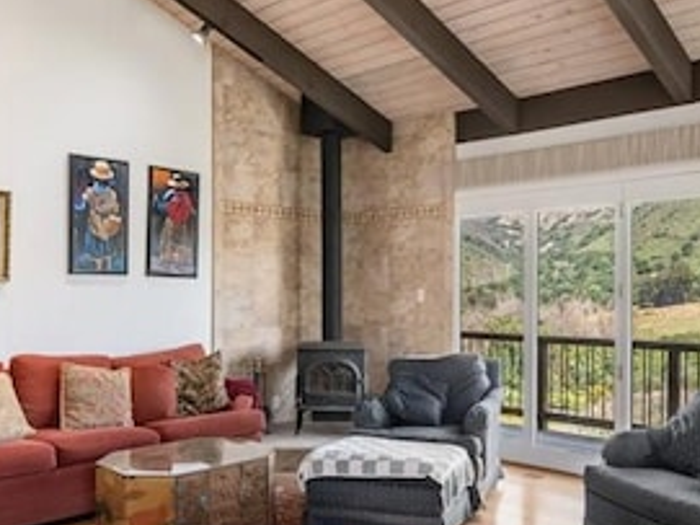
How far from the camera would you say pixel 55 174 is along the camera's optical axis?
4.99 m

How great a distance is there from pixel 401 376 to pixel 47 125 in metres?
2.85

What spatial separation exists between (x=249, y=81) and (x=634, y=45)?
2997 mm

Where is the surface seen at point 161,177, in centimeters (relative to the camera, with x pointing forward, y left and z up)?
(552, 139, 61)

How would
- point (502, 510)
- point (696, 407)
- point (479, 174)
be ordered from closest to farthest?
point (696, 407) → point (502, 510) → point (479, 174)

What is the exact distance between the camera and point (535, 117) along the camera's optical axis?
538cm

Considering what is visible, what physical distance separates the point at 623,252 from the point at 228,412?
284 centimetres

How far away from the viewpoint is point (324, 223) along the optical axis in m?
6.40

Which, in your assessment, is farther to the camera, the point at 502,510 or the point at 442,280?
the point at 442,280

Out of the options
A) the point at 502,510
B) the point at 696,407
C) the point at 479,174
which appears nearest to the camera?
the point at 696,407

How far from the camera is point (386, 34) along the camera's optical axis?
5236 millimetres

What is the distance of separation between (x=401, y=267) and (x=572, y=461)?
6.73 feet

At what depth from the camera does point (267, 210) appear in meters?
6.29

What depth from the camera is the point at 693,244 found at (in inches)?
184

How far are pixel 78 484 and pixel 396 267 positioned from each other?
3.15 metres

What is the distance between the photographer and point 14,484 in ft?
12.0

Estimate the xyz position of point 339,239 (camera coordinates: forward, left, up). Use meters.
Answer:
(6.36, 0.09, 0.18)

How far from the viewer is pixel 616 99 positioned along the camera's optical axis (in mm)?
4951

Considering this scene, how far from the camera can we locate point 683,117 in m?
4.69

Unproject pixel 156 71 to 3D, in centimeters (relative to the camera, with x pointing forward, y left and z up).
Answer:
(556, 142, 138)

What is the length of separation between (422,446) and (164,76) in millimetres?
3404

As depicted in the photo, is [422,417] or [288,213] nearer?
[422,417]
